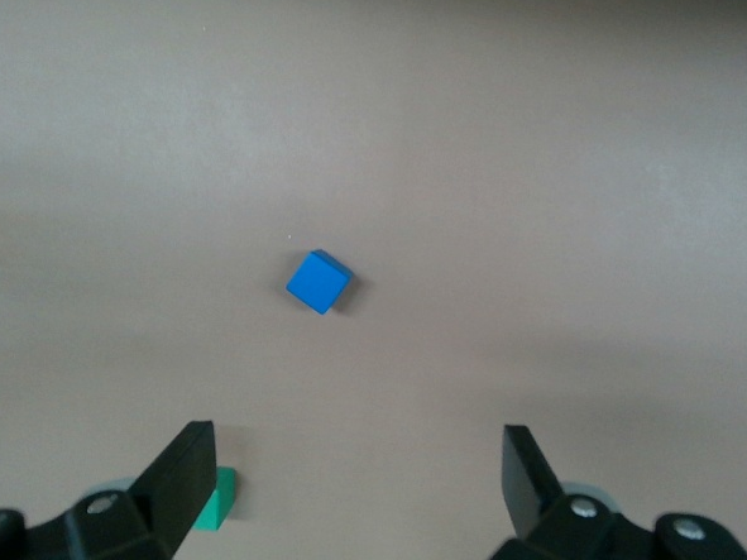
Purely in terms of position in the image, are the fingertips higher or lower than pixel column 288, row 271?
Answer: Lower
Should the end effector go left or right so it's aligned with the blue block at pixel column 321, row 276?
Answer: Left
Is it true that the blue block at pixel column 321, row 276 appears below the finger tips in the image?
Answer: No
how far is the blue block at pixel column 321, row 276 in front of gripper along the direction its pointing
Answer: 35.2 cm
